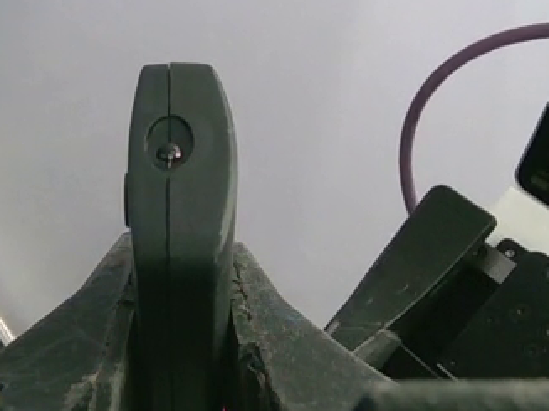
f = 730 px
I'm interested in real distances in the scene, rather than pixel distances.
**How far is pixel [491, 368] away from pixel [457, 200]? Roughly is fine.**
approximately 0.05 m

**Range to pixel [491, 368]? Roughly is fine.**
approximately 0.23 m

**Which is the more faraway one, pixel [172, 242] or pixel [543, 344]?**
pixel [543, 344]

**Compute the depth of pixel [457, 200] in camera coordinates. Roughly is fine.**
approximately 0.25 m

